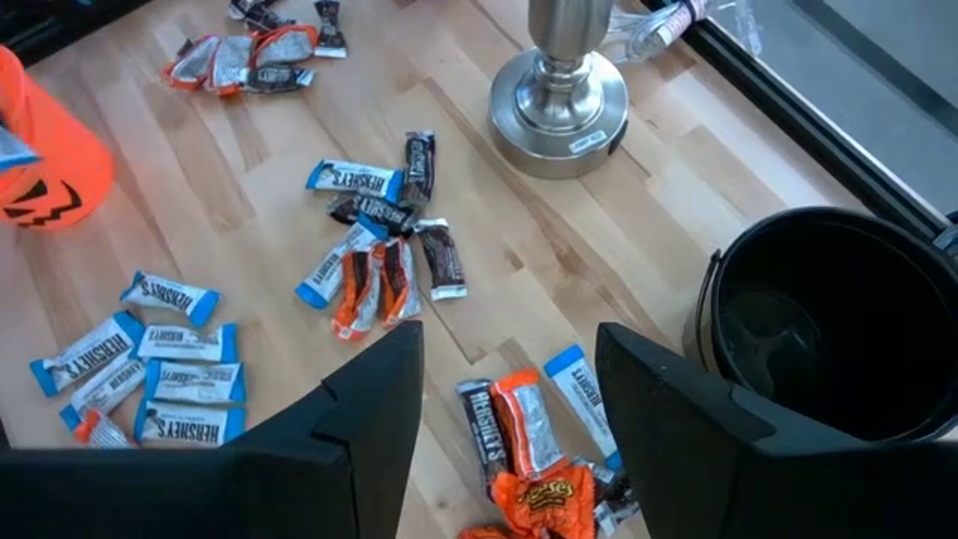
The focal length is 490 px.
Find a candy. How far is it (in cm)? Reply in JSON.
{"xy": [108, 343], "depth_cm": 42.0}
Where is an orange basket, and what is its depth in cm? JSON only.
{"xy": [54, 189], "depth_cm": 43.5}
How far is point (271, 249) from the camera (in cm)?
45.3
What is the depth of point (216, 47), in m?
0.504
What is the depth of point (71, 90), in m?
0.533
